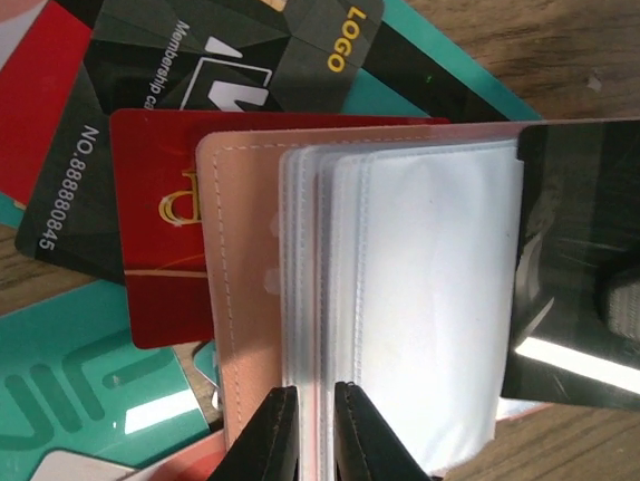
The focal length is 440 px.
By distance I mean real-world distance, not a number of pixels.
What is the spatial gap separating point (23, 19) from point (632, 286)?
15.0cm

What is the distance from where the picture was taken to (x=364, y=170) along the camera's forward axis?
94 mm

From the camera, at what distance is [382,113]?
4.52 inches

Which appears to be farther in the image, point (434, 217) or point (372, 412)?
point (434, 217)

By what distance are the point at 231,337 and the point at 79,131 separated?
56 millimetres

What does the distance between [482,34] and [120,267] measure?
112 mm

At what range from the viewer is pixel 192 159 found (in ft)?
0.32

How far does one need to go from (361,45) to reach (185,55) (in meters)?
0.04

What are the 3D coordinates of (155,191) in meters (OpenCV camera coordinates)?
(-0.036, -0.011, 0.096)

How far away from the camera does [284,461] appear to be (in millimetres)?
69

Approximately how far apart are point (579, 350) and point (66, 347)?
13.5 centimetres

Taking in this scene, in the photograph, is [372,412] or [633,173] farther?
[633,173]

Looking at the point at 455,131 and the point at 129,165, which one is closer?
the point at 129,165

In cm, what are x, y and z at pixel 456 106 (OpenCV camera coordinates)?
(3.8, -3.7, 12.3)

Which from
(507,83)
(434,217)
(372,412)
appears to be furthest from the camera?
(507,83)

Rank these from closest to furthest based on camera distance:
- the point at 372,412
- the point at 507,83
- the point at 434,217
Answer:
1. the point at 372,412
2. the point at 434,217
3. the point at 507,83

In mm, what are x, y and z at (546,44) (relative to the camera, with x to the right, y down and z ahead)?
(67, -58, 131)

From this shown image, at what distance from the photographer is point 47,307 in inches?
3.75

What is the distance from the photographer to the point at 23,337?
9.5 centimetres

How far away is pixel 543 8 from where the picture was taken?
12.7 cm

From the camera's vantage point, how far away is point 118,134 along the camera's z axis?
9.1 cm

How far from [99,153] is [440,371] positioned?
0.10m

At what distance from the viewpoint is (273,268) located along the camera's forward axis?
10.2 cm
